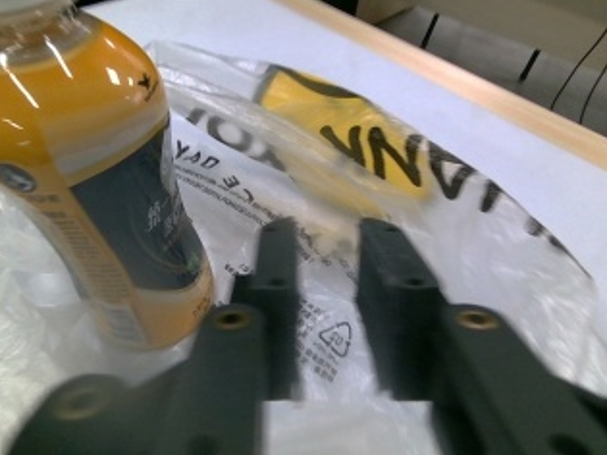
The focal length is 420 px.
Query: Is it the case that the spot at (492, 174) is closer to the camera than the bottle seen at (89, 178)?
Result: No
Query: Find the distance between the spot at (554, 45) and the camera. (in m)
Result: 1.276
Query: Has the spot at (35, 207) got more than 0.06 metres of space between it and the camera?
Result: Yes
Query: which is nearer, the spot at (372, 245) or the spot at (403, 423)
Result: spot at (372, 245)
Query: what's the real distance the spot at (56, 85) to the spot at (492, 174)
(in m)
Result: 0.262
